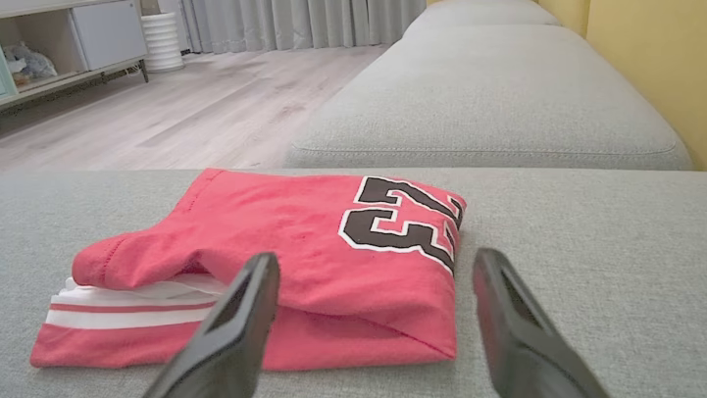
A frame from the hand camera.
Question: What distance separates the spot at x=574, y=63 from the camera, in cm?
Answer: 90.6

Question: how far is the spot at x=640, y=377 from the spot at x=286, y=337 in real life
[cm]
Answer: 16.4

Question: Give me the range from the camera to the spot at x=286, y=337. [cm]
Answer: 23.2

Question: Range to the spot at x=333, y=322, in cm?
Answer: 22.9

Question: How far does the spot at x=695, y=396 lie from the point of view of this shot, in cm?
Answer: 19.5

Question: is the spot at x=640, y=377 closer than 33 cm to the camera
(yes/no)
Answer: yes

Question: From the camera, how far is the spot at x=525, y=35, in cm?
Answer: 120.6

